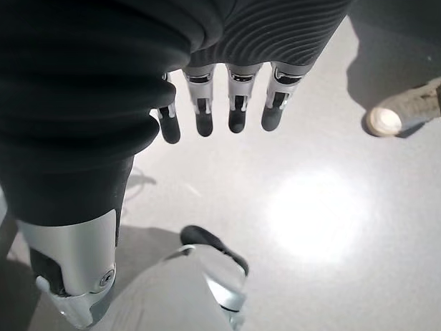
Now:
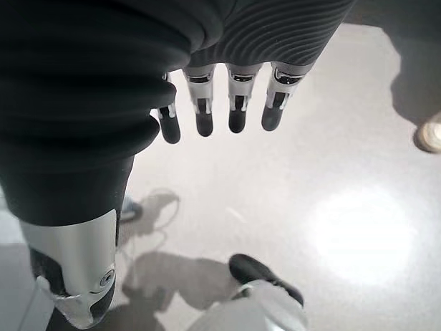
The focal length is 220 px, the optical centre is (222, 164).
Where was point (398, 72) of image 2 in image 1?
[355, 57]
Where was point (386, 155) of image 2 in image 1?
[336, 136]
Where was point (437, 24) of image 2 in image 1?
[395, 13]
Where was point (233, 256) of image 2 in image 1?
[186, 227]
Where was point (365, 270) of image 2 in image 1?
[307, 242]
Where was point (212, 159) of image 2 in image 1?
hidden
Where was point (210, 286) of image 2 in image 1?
[160, 257]
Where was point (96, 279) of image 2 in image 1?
on the gripper
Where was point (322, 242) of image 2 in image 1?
[271, 216]
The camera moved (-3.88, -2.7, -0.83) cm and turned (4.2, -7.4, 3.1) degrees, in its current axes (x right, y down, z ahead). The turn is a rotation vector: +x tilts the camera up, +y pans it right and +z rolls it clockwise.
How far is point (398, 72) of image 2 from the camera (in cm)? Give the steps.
Same point in image 1: (355, 57)
Lens distortion: small
Without the rotation = (355, 57) rotated by (-4.2, 7.4, -3.1) degrees = (385, 60)
Parallax in x = 385 - 398 = -13 px
Pixels from centre = 385 - 222 = 163 px
Depth = (focal length · move right - pixels from centre · move ahead) / parallax = (220 · (-3.88) - 163 · (-0.83)) / (-13) = (-853.6 - (-135.29)) / (-13) = -718.31 / (-13) = 55.3 cm
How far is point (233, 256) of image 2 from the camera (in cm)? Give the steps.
Same point in image 1: (186, 227)
Lens distortion: small
Without the rotation = (186, 227) rotated by (-4.2, 7.4, -3.1) degrees = (218, 245)
Parallax in x = 218 - 233 = -15 px
Pixels from centre = 218 - 222 = -4 px
Depth = (focal length · move right - pixels from centre · move ahead) / parallax = (220 · (-3.88) - (-4) · (-0.83)) / (-15) = (-853.6 - 3.32) / (-15) = -856.92 / (-15) = 57.1 cm
